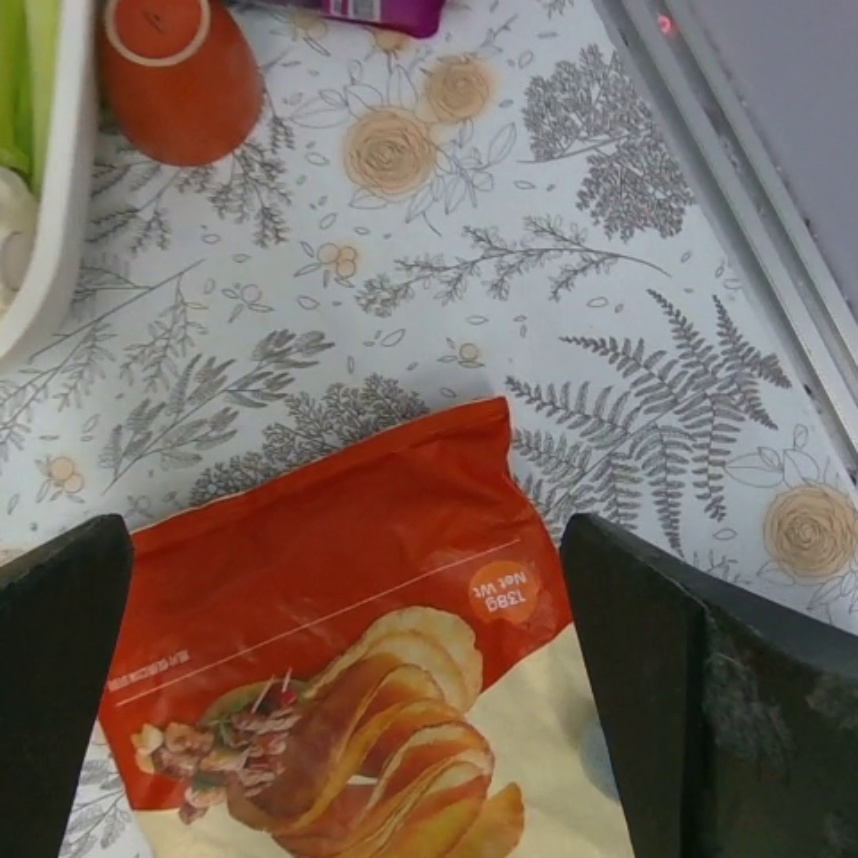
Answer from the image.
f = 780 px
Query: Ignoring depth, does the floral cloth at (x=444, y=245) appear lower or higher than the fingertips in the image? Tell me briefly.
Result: The floral cloth at (x=444, y=245) is higher in the image.
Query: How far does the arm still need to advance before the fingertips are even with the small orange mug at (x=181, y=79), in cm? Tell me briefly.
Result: 20.1 cm ahead.
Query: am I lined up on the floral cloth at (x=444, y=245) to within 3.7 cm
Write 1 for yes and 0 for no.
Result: 0
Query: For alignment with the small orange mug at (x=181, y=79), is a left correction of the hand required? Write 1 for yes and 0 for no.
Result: 1
